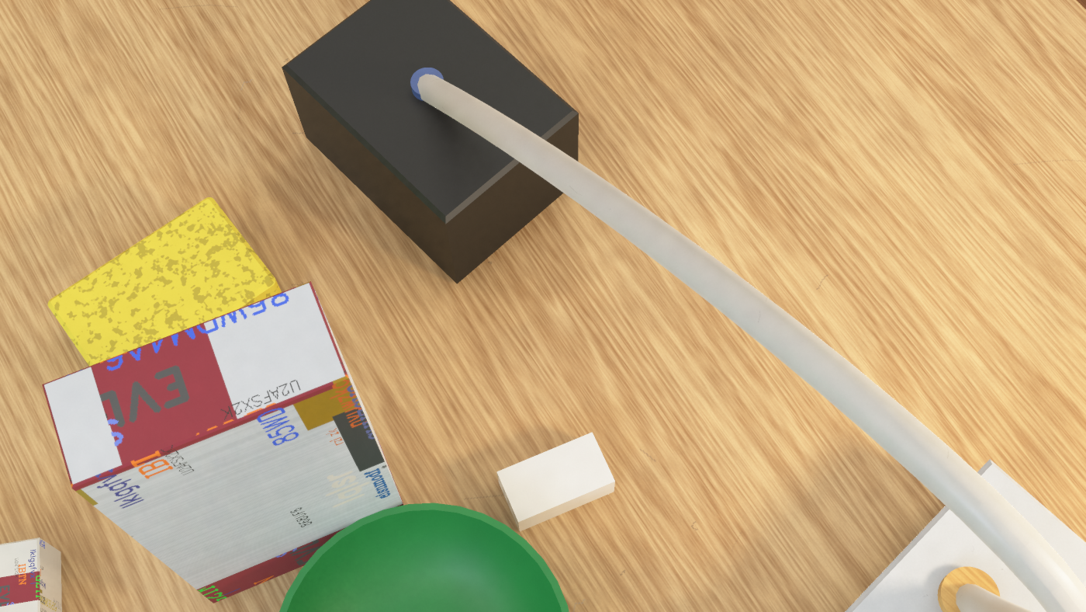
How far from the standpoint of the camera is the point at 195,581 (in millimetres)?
540

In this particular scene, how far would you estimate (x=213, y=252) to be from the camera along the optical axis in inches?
24.06

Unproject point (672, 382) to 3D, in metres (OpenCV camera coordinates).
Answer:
(0.060, 0.035, 0.614)

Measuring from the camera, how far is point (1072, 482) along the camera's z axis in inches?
23.28

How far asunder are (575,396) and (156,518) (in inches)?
8.44

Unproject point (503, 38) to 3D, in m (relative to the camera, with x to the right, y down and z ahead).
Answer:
(-0.021, -0.140, 0.694)

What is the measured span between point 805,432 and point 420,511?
0.180 m

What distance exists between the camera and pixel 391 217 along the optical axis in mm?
645

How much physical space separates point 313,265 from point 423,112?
99mm

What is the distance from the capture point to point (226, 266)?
1.996ft

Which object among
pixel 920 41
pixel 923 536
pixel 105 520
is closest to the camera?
pixel 923 536

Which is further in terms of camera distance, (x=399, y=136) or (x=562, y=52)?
(x=562, y=52)

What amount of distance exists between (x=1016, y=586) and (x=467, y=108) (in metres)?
0.293

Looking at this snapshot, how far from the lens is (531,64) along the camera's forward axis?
687mm

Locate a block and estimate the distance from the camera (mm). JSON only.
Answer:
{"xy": [556, 481], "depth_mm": 579}

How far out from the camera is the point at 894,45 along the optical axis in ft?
2.255

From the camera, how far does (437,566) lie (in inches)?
22.55

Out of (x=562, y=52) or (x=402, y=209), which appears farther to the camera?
(x=562, y=52)
